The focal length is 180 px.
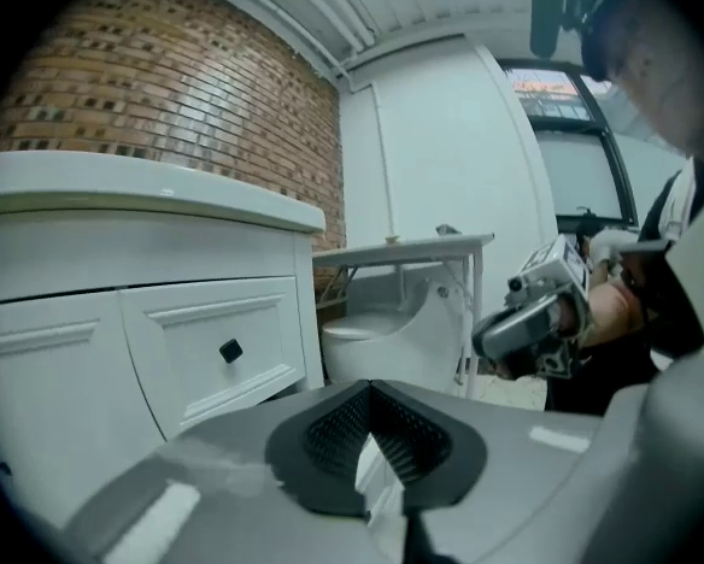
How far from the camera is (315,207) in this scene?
389 millimetres

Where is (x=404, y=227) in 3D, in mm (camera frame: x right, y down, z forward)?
(361, -382, 1200)

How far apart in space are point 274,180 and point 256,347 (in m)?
0.860

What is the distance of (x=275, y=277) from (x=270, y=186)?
715 millimetres

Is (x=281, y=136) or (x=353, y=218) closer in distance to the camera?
(x=281, y=136)

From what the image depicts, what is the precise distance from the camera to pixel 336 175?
4.262ft

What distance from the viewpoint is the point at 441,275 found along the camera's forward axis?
1.055 m

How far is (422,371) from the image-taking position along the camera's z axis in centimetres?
65.6

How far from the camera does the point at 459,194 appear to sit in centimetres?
100.5

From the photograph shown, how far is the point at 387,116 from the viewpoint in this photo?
3.770 ft

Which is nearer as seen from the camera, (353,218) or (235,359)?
(235,359)

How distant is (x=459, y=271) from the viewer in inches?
35.27

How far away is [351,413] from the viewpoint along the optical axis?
0.079 meters

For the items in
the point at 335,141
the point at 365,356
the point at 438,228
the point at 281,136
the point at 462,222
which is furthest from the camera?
the point at 335,141

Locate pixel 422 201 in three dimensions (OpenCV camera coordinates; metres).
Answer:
(0.474, -0.547, 1.125)

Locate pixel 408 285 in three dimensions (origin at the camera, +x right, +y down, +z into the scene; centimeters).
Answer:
(37.9, 2.0, 119.4)

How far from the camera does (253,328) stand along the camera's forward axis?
29.4cm

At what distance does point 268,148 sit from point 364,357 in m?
1.106

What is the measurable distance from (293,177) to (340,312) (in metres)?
0.904

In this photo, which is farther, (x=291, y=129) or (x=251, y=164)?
(x=291, y=129)

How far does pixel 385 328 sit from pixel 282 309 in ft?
1.543

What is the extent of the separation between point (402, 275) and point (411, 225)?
13.70 inches

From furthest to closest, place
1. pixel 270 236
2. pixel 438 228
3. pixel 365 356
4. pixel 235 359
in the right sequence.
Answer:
pixel 365 356 > pixel 438 228 > pixel 270 236 > pixel 235 359
